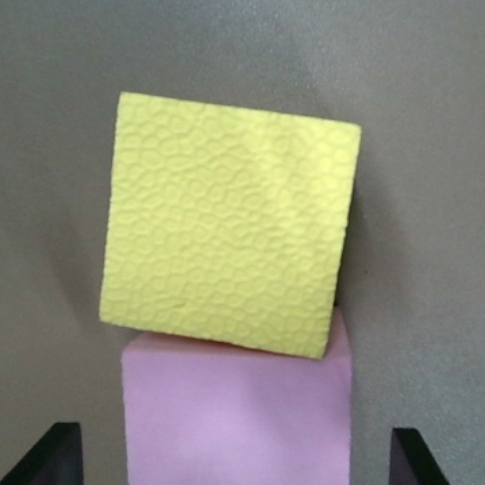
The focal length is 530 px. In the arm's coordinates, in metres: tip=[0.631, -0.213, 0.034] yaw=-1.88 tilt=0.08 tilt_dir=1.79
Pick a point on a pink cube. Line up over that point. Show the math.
Pink cube: pixel (239, 450)
Spot straight below the gripper: (237, 453)
Offset right in the picture ≈ 0.003 m
Offset up in the picture ≈ 0.010 m
Picture right, in the arm's axes = (cos(yaw), sin(yaw)) = (cos(-1.88), sin(-1.88)) = (-0.304, -0.953)
Picture up, in the arm's axes = (-sin(yaw), cos(yaw)) = (0.953, -0.304)
Move = offset right * picture right + offset up * picture up = 0.003 * (-0.304, -0.953) + 0.010 * (0.953, -0.304) = (0.009, -0.006) m
New position = tip + move = (0.631, -0.213) + (0.009, -0.006) = (0.640, -0.219) m
Length of the move = sqrt(0.009^2 + (-0.006)^2) = 0.011 m
Already lined up (within 0.02 m)? 0.011 < 0.02, so yes
